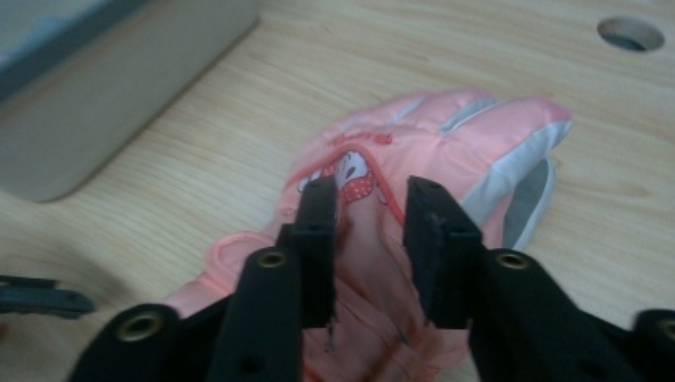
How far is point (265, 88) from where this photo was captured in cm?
27.7

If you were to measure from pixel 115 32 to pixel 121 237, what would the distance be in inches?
4.87

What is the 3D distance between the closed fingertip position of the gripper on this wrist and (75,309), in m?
0.143

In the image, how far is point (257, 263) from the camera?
0.069 m

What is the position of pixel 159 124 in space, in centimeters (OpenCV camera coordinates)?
(-13.4, -5.0, 26.1)

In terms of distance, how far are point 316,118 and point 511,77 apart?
15.9 cm

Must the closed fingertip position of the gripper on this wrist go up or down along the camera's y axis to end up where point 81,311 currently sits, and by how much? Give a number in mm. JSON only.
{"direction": "down", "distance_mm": 49}

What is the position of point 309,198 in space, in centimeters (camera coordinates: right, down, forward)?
(-0.7, 0.2, 8.7)

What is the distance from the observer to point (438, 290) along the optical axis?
0.072m

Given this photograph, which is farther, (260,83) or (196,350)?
(260,83)

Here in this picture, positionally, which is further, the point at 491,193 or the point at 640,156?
the point at 640,156

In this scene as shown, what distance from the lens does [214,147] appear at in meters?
0.247

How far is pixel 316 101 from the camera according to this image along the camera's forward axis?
267 mm

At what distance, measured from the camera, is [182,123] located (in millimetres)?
261

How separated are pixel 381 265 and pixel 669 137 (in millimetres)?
258

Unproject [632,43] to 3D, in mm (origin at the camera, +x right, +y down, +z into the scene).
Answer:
(247, -123, 288)

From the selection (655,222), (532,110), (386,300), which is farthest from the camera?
(655,222)

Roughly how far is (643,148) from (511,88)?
0.094 metres

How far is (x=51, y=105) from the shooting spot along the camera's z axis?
0.633 ft

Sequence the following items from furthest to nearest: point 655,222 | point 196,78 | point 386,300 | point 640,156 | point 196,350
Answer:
point 196,78
point 640,156
point 655,222
point 386,300
point 196,350

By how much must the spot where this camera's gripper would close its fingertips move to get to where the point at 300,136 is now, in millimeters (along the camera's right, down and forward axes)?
(-35, -46, 136)

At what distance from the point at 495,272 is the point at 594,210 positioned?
7.48 inches

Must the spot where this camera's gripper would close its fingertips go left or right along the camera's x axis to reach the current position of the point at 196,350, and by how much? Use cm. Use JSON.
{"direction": "left", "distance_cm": 3.2}

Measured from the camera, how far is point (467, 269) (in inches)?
2.86

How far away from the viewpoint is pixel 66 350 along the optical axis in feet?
0.589

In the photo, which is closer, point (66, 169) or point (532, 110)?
point (532, 110)

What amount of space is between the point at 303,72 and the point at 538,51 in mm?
197
